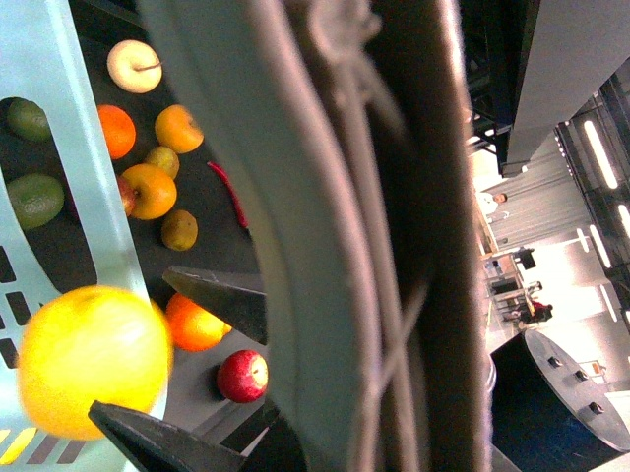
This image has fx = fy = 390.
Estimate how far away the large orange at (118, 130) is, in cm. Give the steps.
Real size ≈ 6.7 cm
Edges: (112, 105), (125, 154)
Size in pixels = √((125 − 112)² + (154 − 105)²) = 51 px
Depth = focal length × real size / size in pixels = 390 × 6.7 / 51 = 51.2 cm
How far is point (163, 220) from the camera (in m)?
0.632
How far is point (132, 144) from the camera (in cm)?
57.5
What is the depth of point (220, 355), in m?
0.654
